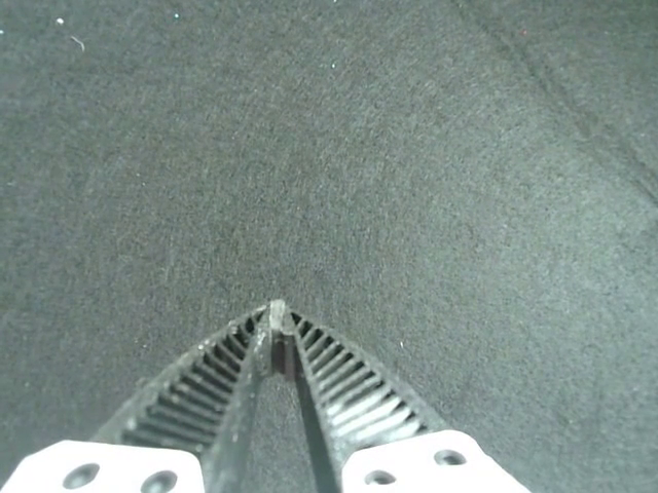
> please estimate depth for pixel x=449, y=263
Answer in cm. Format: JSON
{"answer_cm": 17.1}
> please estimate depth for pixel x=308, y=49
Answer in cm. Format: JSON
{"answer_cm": 20.2}
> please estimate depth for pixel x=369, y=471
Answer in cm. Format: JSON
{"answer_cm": 7.1}
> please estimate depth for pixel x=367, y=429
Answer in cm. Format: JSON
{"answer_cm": 8.2}
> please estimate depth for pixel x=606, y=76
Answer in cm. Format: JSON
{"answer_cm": 20.2}
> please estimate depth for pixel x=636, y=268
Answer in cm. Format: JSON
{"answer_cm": 17.3}
